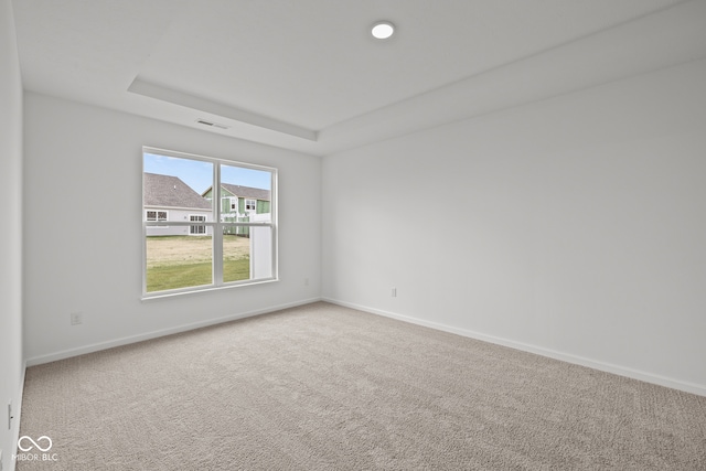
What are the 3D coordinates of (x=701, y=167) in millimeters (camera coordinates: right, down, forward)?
(2615, -514, 2459)

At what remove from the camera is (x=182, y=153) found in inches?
156

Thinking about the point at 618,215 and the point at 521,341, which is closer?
the point at 618,215

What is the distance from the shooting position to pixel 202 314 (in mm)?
4141

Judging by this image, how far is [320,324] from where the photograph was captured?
4211 millimetres

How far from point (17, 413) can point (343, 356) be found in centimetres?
231

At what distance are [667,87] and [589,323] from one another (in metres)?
2.03

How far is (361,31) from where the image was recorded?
92.0 inches

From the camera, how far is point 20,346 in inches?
101

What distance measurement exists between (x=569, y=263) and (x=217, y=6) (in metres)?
3.51

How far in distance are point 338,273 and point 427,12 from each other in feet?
12.7

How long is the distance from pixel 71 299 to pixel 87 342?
46cm

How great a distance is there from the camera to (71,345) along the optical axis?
3160 millimetres

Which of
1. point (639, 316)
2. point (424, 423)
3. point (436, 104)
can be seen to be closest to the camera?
point (424, 423)

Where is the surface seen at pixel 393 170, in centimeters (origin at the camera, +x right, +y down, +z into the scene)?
(56, -90, 454)

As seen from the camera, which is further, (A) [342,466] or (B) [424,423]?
(B) [424,423]

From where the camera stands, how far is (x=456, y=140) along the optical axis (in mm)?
3889

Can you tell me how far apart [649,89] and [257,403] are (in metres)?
3.93

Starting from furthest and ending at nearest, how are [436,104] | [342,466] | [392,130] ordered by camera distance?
[392,130] > [436,104] > [342,466]

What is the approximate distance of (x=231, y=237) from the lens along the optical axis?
179 inches

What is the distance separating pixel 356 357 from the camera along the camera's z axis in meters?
3.18

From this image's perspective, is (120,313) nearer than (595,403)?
No

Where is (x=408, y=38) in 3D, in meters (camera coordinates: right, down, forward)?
(0.41, -1.46, 2.41)
